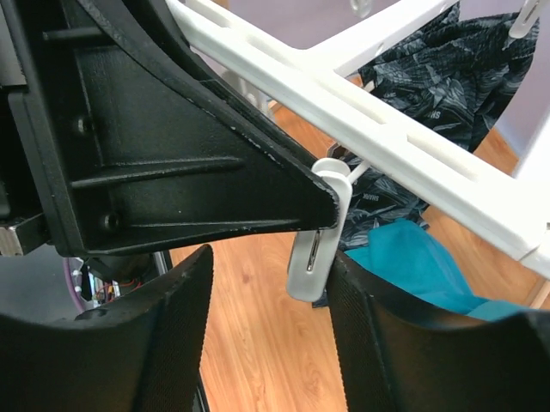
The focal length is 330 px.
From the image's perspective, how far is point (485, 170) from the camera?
0.098m

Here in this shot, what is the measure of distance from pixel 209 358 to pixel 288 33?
60.6 centimetres

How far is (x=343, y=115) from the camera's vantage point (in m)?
0.107

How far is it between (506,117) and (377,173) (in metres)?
0.360

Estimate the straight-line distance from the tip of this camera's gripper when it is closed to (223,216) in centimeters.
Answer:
5.1

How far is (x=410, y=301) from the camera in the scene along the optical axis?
8.0cm

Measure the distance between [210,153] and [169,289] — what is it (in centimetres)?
4.0

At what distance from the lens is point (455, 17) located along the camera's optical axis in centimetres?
35.1

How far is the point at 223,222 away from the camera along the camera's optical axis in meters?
0.103

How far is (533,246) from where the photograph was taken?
0.087 m

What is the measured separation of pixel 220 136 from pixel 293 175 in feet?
0.077

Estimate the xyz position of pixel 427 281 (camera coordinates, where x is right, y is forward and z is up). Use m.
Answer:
(0.228, 0.483, -0.113)

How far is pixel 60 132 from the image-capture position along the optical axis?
8.7 centimetres

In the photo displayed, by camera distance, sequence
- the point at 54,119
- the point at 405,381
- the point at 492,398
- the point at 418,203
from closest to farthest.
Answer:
the point at 492,398
the point at 405,381
the point at 54,119
the point at 418,203

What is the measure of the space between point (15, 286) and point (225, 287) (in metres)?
0.378

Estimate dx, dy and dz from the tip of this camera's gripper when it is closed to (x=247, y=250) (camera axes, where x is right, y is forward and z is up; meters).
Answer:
(-0.041, 0.451, -0.062)

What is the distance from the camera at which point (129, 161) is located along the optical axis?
10.0cm

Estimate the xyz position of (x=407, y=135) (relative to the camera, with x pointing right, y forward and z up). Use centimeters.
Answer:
(4.3, 10.5, 2.2)

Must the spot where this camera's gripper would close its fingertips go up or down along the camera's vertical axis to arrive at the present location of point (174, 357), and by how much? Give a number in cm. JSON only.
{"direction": "down", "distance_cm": 2.1}

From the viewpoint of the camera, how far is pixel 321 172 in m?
0.108

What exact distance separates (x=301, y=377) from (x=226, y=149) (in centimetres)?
51.2

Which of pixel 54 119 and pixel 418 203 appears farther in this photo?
pixel 418 203

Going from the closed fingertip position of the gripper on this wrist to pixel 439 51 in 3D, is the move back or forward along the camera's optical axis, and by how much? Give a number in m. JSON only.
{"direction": "forward", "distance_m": 0.219}

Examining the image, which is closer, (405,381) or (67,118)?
(405,381)

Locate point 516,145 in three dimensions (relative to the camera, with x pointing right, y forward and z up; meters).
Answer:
(0.492, 0.660, 0.119)

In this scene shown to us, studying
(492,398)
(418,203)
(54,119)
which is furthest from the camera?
(418,203)

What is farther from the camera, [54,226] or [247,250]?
[247,250]
